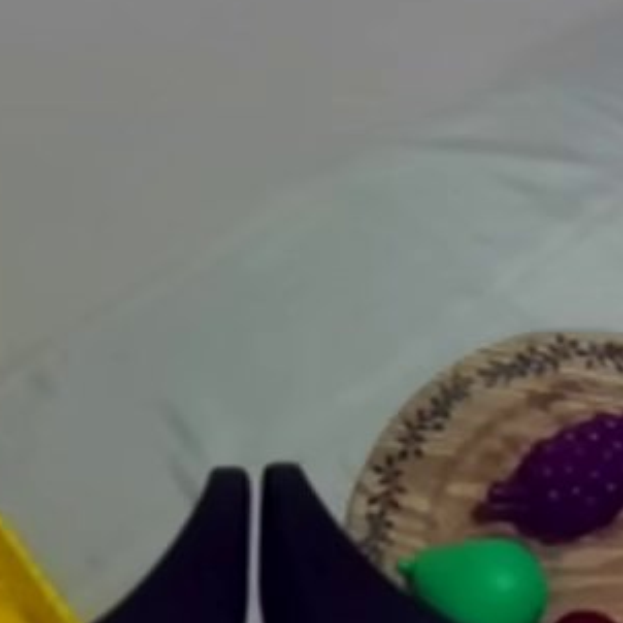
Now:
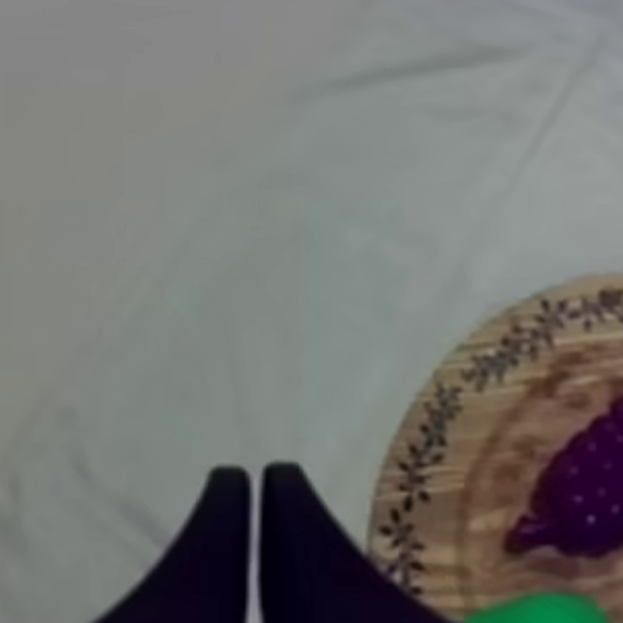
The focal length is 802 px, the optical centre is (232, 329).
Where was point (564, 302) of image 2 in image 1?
[575, 341]
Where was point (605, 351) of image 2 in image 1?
[598, 388]
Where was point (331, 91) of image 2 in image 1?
[436, 144]
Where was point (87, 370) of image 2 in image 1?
[165, 286]
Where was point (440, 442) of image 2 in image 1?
[444, 415]
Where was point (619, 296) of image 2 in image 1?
[622, 350]
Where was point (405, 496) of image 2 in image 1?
[402, 447]
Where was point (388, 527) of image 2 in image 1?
[381, 467]
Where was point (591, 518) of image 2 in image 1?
[553, 493]
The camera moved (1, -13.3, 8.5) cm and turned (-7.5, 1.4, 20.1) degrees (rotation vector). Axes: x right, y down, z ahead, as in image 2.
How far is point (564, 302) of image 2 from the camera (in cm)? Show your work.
Same point in image 1: (575, 341)
Lens distortion: too large to triangulate
Depth ≈ 47.4 cm
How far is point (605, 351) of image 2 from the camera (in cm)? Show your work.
Same point in image 1: (598, 388)
Lens distortion: too large to triangulate
Depth ≈ 45.7 cm
